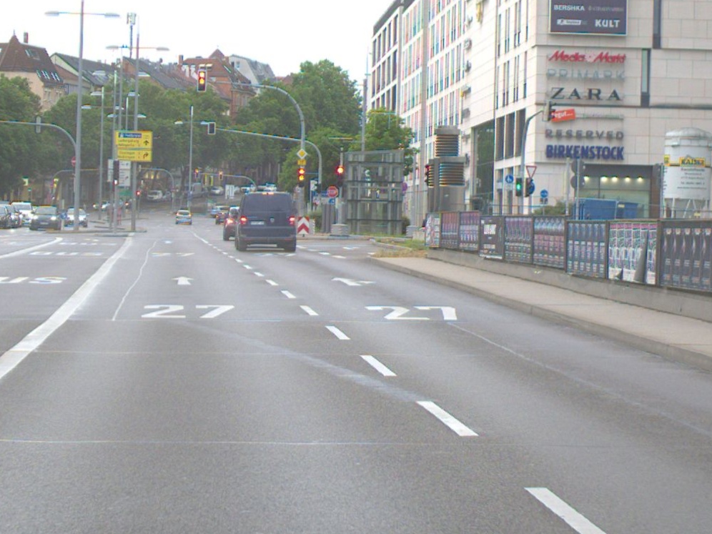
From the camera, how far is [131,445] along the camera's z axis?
1594cm

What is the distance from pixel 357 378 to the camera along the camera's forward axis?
72.3ft

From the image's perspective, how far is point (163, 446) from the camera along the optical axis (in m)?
15.7

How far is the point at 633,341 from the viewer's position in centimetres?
2879

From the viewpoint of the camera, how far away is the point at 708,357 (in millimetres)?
24625

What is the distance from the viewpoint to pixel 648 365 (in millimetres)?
25310

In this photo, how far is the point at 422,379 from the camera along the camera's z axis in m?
22.5
